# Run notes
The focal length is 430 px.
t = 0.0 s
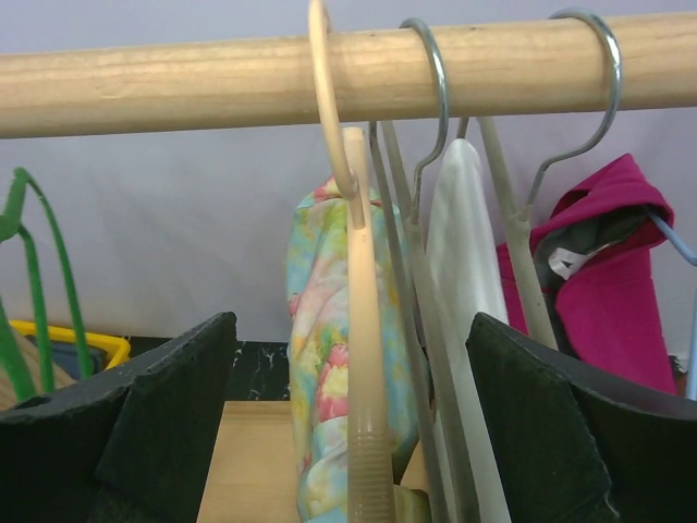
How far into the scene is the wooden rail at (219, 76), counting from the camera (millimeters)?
131 mm

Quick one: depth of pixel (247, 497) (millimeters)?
564 mm

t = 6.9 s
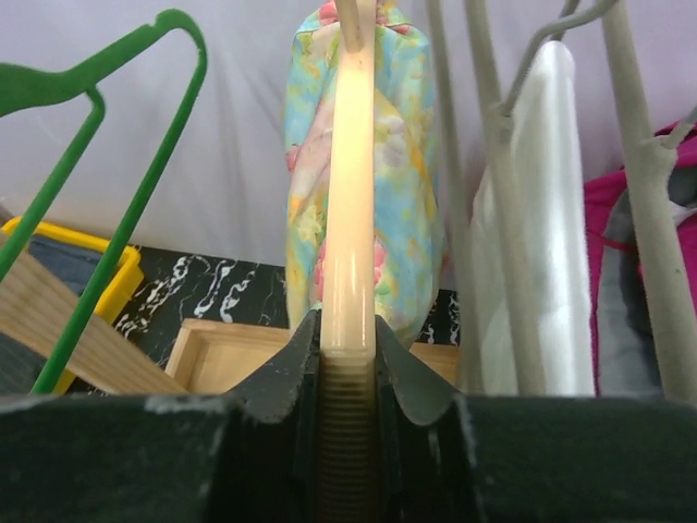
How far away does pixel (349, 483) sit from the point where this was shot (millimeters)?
98 mm

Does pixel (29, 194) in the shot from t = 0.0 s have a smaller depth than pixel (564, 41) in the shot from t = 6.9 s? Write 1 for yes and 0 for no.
0

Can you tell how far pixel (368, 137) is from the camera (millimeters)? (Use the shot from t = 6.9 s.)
138 mm

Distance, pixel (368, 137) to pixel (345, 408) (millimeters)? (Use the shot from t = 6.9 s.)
84 mm

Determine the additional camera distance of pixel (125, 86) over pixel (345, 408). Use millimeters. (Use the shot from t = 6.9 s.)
337 mm

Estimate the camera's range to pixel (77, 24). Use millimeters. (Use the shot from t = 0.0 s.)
361 mm

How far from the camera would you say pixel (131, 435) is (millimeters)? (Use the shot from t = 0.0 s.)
81 mm

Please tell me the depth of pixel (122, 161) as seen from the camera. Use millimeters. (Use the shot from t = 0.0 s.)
466 mm

